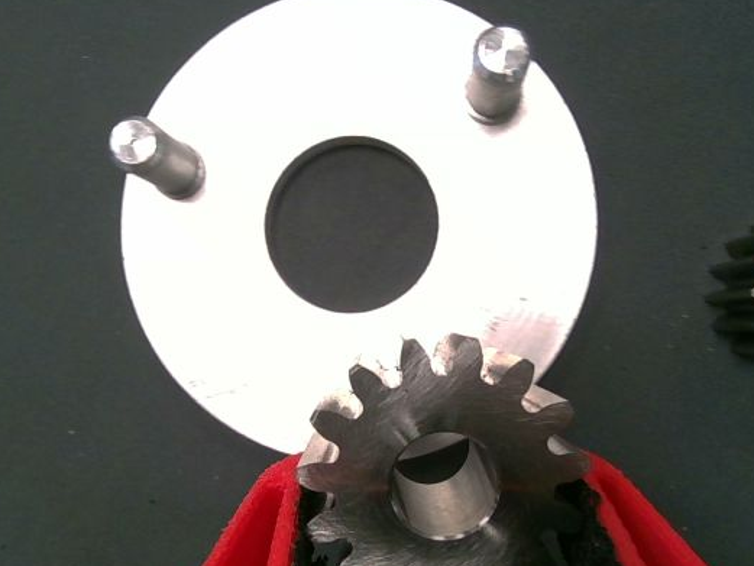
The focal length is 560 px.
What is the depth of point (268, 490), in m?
0.082
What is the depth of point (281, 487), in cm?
8.2
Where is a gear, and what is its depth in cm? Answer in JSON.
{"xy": [443, 536], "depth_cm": 7.9}
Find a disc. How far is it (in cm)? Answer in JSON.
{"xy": [324, 65], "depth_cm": 16.0}
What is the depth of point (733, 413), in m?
0.158
